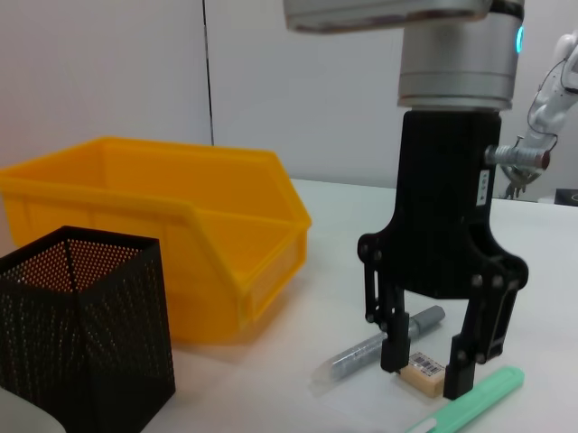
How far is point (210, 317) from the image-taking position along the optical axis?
15.59 inches

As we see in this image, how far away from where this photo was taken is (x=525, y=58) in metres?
2.24

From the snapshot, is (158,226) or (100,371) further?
(158,226)

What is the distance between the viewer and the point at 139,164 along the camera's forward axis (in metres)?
0.53

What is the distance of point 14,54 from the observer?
0.51 meters

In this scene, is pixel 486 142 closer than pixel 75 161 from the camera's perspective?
Yes

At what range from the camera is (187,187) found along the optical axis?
0.51 meters

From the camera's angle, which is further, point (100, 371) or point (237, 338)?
point (237, 338)

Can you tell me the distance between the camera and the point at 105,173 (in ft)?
1.76

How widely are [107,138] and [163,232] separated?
0.20m

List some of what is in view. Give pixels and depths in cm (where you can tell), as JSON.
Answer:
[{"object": "pen holder", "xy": [81, 334], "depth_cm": 27.8}, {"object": "green art knife", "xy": [474, 406], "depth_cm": 34.1}, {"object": "trash can", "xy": [181, 244], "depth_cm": 37.8}, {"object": "tan eraser", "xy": [424, 373], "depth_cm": 36.4}, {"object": "grey glue stick", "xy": [377, 345]}]

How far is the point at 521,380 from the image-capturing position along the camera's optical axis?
36.9 centimetres

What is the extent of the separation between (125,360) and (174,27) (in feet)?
1.75

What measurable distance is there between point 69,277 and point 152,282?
0.233ft

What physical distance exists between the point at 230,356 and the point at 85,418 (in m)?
0.13

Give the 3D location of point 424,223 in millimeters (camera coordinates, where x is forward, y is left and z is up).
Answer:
(263, -68, -2)

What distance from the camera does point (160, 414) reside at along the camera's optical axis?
1.154 feet

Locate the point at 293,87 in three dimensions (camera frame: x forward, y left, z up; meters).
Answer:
(0.777, -0.014, 0.186)
